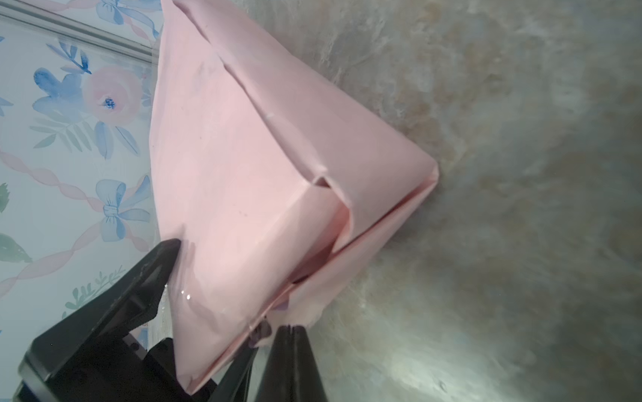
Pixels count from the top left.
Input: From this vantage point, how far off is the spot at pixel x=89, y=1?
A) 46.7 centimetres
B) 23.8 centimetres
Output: A) 46.7 centimetres
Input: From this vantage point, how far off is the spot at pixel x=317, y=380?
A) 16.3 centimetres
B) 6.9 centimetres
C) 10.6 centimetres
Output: B) 6.9 centimetres
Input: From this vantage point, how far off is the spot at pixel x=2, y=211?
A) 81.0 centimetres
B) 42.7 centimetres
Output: B) 42.7 centimetres
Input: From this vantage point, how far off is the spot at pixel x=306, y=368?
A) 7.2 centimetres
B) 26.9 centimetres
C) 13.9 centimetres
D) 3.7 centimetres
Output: A) 7.2 centimetres
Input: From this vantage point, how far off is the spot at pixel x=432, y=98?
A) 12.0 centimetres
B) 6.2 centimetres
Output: A) 12.0 centimetres
